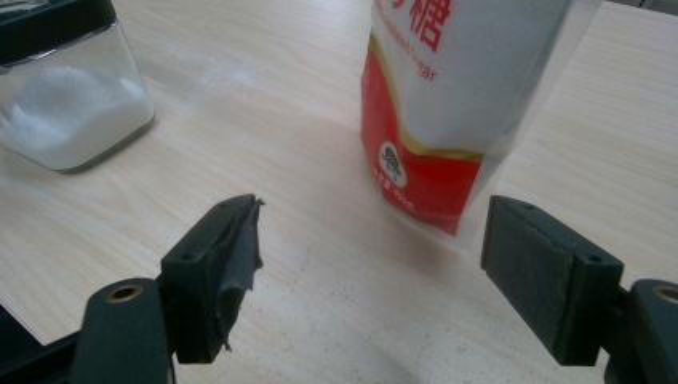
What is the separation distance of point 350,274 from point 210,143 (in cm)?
12.8

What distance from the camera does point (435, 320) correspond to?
0.154 meters

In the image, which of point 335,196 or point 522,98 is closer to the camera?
point 522,98

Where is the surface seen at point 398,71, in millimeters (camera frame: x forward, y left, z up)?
(145, -25, 50)

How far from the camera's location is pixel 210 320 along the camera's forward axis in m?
0.069

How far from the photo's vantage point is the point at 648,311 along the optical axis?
58mm

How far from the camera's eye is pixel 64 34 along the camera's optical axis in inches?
6.36

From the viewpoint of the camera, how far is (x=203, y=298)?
0.218 ft

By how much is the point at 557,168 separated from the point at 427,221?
0.362 ft

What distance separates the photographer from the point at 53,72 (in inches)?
6.59

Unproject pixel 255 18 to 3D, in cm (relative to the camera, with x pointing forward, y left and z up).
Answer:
(35.0, 8.4, 17.5)

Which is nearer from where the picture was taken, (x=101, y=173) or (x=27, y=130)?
(x=27, y=130)

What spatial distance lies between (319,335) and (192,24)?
1.055ft

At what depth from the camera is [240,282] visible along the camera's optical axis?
82 mm

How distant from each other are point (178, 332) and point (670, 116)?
13.95 inches

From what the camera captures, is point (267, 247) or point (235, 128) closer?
point (267, 247)

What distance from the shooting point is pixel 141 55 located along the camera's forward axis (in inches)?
11.66
